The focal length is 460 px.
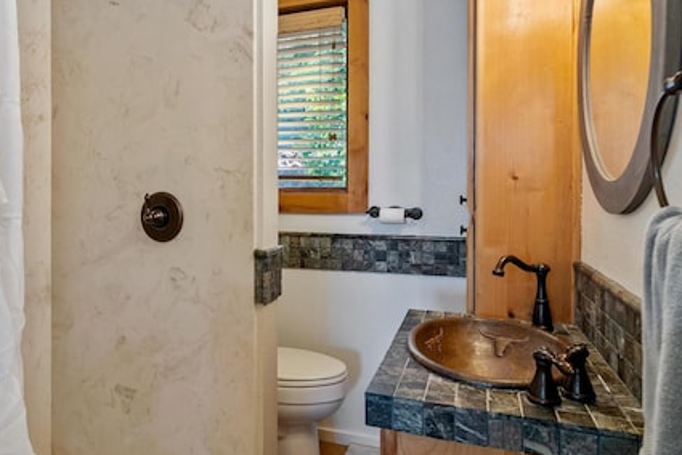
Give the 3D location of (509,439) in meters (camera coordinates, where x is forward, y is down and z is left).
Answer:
(0.90, 0.37, -0.29)

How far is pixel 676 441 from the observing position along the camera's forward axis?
0.57 metres

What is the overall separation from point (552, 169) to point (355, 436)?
1518 millimetres

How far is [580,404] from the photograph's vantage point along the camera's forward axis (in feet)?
3.12

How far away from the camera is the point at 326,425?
7.59 ft

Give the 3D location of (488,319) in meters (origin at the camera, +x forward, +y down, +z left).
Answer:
(1.47, 0.26, -0.42)

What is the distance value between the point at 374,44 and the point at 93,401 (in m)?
1.91

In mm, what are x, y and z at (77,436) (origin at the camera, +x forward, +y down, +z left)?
(1675, 783, 991)

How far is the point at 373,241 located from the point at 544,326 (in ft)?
3.00

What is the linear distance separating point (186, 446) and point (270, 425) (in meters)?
0.29

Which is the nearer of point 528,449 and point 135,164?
point 528,449

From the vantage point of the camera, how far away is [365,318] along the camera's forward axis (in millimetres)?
2245

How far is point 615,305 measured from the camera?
1.11 metres

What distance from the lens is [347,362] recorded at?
7.47 feet

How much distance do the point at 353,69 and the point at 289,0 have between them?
50 cm

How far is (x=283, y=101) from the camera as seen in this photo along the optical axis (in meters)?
2.28

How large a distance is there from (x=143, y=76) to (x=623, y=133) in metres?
1.40

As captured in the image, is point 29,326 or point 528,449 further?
point 29,326

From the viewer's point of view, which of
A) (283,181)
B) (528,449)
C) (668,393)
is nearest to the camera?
(668,393)

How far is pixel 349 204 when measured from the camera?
7.26 feet

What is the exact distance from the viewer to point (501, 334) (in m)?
1.41

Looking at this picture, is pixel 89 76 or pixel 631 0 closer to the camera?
pixel 631 0

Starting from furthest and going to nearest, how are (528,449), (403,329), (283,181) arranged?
1. (283,181)
2. (403,329)
3. (528,449)
